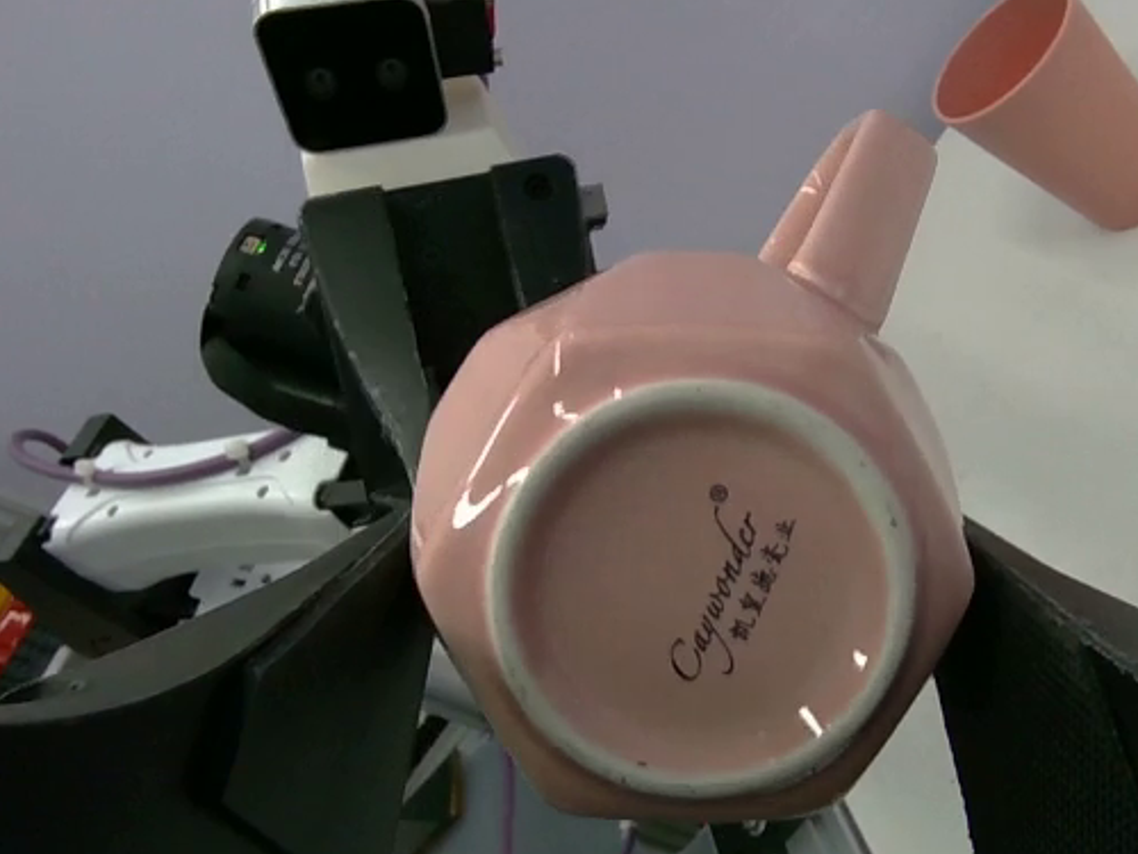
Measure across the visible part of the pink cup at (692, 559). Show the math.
Real span ≈ 6.7 cm
Edges: (664, 255), (716, 819)
Span in the image = √((716 - 664)² + (819 - 255)²) = 566 px
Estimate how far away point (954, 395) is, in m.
0.56
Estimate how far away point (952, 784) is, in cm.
43.2
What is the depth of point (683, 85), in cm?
70.5
